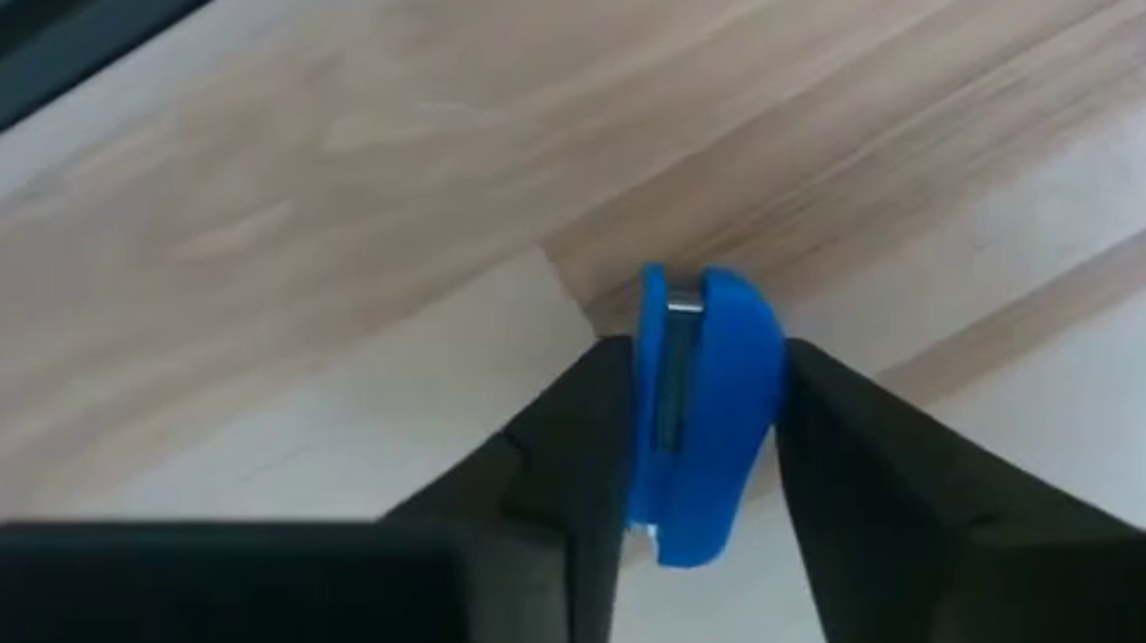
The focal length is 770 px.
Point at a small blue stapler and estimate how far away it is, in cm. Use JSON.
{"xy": [698, 410], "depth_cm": 9.7}
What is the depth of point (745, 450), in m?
0.100
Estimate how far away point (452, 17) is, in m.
0.103
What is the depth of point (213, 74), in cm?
10.4
